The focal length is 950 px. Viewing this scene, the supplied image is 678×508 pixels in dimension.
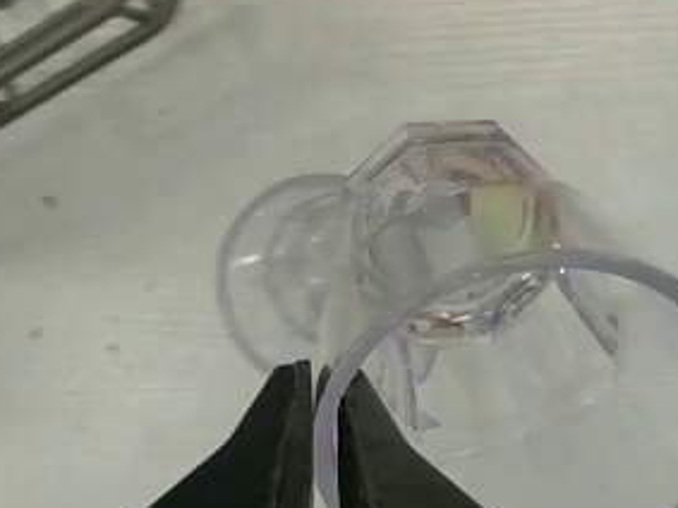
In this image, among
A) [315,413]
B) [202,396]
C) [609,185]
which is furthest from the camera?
[202,396]

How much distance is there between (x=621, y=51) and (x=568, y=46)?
17 mm

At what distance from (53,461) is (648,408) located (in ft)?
0.750

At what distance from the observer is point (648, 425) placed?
10.03 inches

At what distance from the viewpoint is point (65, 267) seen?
359 mm

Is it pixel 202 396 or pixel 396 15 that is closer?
pixel 396 15

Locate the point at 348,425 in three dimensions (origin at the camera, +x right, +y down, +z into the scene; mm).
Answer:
(1, 22, 121)

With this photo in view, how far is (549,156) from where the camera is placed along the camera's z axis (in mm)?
324

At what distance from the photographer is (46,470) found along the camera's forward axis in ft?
1.208

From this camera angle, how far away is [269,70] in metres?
0.338

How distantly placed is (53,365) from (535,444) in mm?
197

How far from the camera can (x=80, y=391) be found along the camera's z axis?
0.363 metres

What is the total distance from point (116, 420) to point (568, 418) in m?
0.185

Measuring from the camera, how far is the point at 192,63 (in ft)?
1.124

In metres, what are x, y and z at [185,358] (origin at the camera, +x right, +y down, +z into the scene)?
(-0.058, 0.039, 0.354)

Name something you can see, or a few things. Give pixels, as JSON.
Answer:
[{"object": "clear glass cup", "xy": [542, 353]}]

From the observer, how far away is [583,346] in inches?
9.44

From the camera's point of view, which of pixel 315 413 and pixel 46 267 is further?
pixel 46 267
